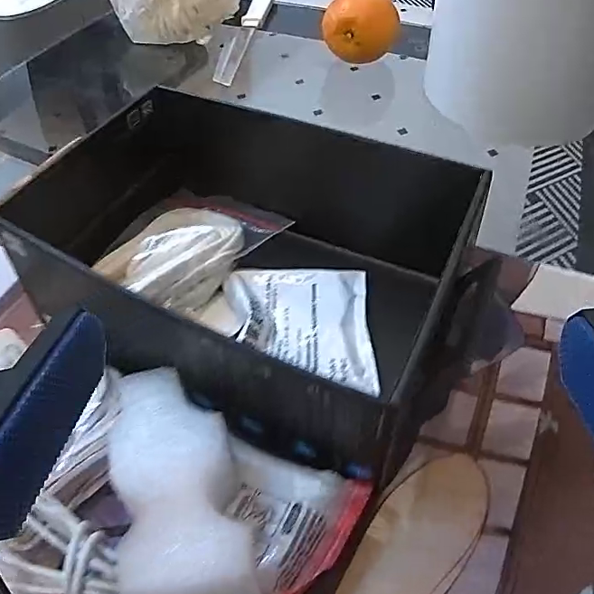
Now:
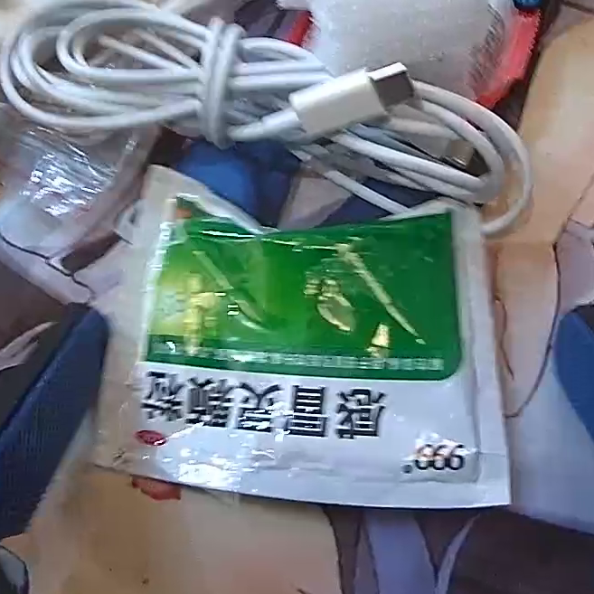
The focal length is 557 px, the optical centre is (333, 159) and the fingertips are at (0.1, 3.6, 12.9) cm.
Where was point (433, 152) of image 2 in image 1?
out of view
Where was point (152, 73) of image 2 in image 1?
[34, 568]
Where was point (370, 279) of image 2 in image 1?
out of view
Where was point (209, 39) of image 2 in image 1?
[70, 547]
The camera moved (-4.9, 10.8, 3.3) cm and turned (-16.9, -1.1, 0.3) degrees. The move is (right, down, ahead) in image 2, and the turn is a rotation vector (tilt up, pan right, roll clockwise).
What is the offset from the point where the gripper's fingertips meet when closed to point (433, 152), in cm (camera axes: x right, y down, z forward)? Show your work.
Same point in image 1: out of view, so can't triangulate
Depth by eye ~ 11.5 cm
Right of the camera = (x - centre x) * depth / focal length = (433 - 333) * 11.5 / 557 = 2.1 cm
Down from the camera = (y - centre y) * depth / focal length = (152 - 159) * 11.5 / 557 = -0.1 cm
Offset = (right, down, depth) - fingertips = (2.1, -0.1, 11.5) - (0.1, 3.6, 12.9) = (2.0, -3.7, -1.4) cm
If I closed now, would that point be between the fingertips? no
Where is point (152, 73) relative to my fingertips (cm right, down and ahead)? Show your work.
Same point in image 1: (34, 568)
Lens distortion: too large to triangulate
Depth by eye ~ 11.6 cm
Right of the camera ~ -4.0 cm
Down from the camera ~ -1.9 cm
Offset = (right, down, depth) - fingertips = (-4.0, -1.9, 11.6) - (0.1, 3.6, 12.9) = (-4.1, -5.5, -1.3) cm
If I closed now, would that point be between the fingertips? no
